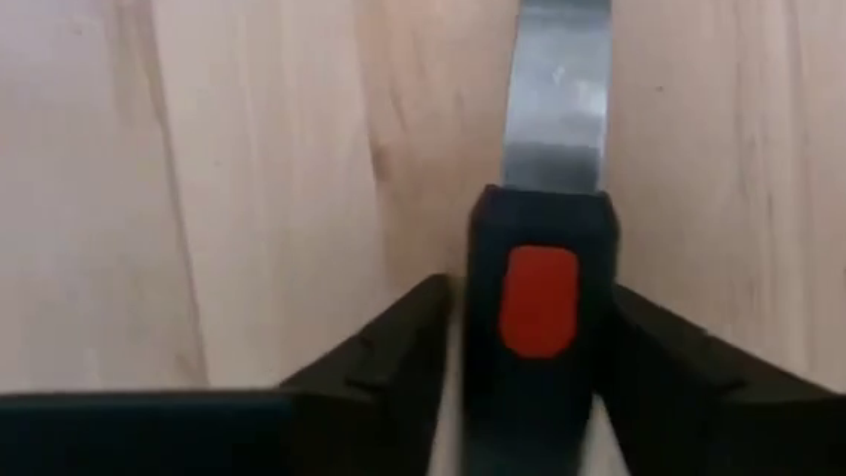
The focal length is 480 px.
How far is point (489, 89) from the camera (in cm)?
9.9
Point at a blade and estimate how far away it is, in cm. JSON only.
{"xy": [556, 113], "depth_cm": 8.2}
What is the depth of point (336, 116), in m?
0.099
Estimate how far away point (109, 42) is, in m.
0.097
